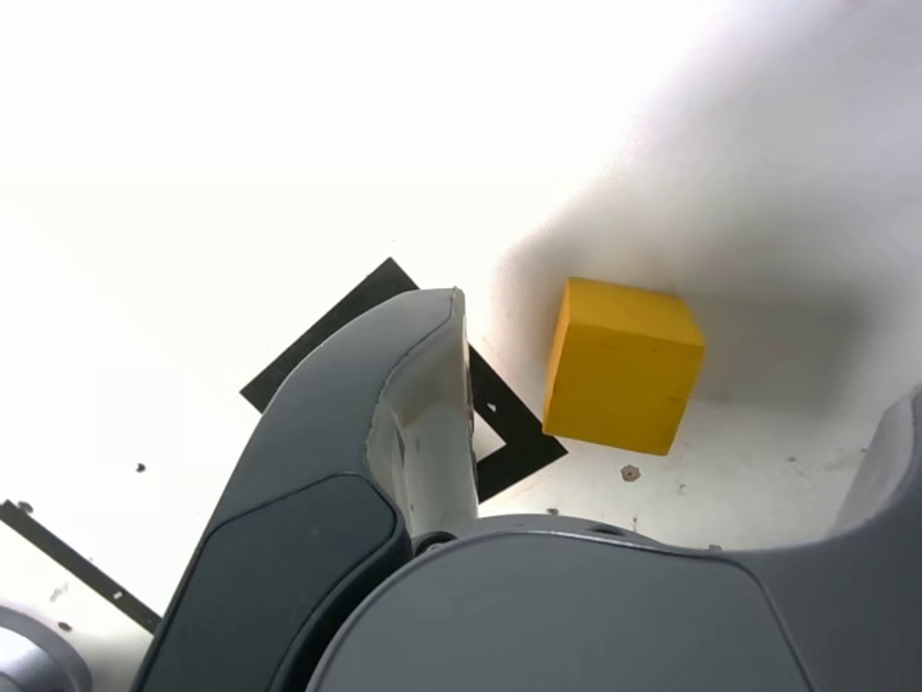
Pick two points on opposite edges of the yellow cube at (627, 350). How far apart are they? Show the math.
Actual size ≈ 5.4 cm
Edge pixels: (609, 445), (640, 289)
Apparent size = √((640 - 609)² + (445 - 289)²) = 159 px
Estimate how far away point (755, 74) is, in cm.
16.3
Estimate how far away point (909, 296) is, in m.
0.182
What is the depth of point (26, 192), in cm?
22.2
